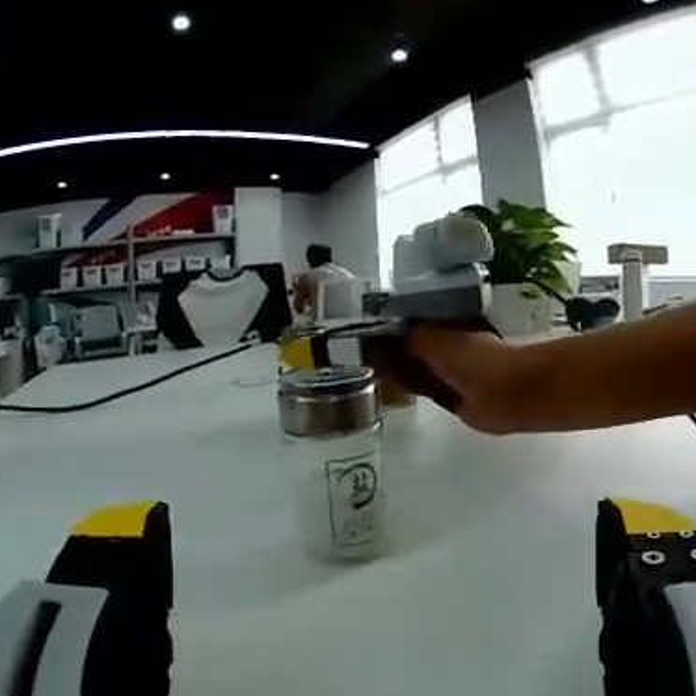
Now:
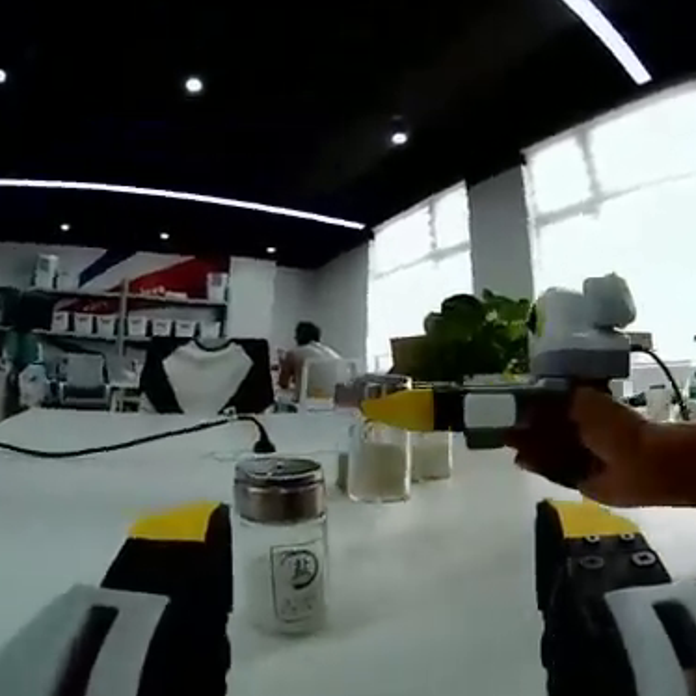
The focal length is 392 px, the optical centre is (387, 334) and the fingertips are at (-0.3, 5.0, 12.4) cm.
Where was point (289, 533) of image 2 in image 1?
[342, 446]
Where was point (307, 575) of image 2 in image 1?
[367, 492]
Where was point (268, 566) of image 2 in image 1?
[324, 485]
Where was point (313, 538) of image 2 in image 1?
[370, 450]
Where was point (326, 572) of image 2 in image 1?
[385, 487]
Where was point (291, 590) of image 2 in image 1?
[350, 510]
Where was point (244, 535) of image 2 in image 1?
[290, 454]
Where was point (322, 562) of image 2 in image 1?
[381, 477]
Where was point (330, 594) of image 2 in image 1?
[389, 512]
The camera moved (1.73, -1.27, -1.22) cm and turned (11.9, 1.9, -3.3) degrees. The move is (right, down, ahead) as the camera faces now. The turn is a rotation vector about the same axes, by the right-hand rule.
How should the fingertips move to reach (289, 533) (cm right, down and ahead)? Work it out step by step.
Match in image 1: (342, 446)
Lens distortion: too large to triangulate
Depth ≈ 15.3 cm
Right of the camera ≈ -4.3 cm
Down from the camera ≈ 8.7 cm
From the fingertips = (right, down, depth) - fingertips = (-4.3, 8.7, 15.3) - (-0.3, 5.0, 12.4) = (-4.0, 3.7, 2.9) cm
Between the fingers? no
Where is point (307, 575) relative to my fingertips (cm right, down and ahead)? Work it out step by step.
Match in image 1: (367, 492)
Lens distortion: too large to triangulate
Depth ≈ 15.2 cm
Right of the camera ≈ -3.6 cm
Down from the camera ≈ 11.0 cm
From the fingertips = (right, down, depth) - fingertips = (-3.6, 11.0, 15.2) - (-0.3, 5.0, 12.4) = (-3.3, 6.0, 2.8) cm
Between the fingers? no
